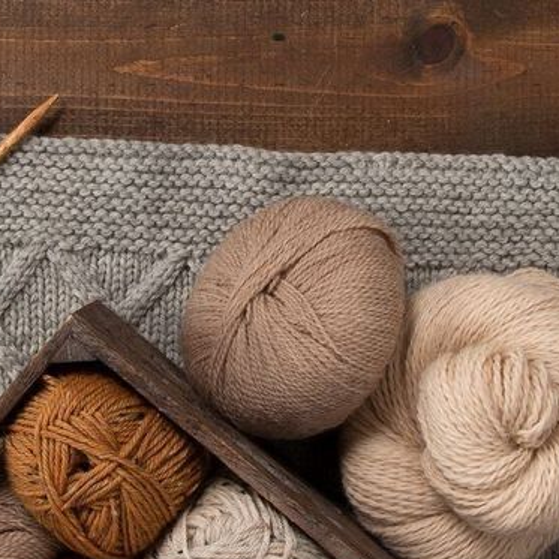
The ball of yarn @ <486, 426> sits 70.6 centimetres from the camera.
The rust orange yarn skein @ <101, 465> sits 70.4 centimetres from the camera.
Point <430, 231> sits 82.8 centimetres from the camera.
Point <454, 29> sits 84.1 centimetres from the camera.
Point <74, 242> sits 83.2 centimetres from the camera.
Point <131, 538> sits 71.8 centimetres from the camera.
